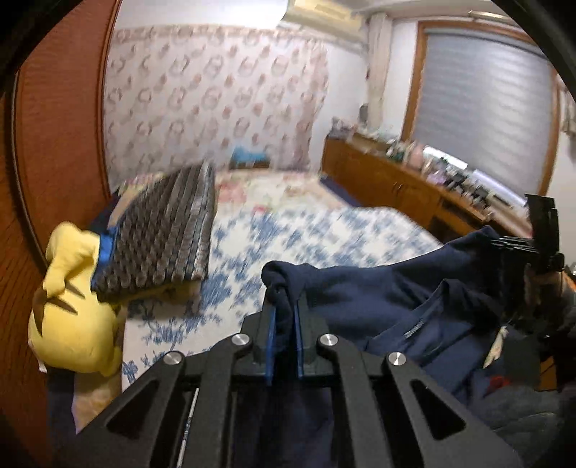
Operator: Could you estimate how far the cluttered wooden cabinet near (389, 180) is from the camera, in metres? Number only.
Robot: 1.61
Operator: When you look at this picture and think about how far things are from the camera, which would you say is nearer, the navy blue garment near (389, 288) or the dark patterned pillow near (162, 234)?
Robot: navy blue garment
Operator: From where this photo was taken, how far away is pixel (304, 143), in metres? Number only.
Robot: 2.20
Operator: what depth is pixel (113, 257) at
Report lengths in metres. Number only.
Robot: 0.25
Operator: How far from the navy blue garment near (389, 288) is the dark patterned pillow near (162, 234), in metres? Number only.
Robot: 0.29
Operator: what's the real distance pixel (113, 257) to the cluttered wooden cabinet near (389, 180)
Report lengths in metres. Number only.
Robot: 1.81
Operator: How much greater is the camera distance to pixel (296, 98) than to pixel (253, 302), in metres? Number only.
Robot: 1.61
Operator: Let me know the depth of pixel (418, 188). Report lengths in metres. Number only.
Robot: 1.37
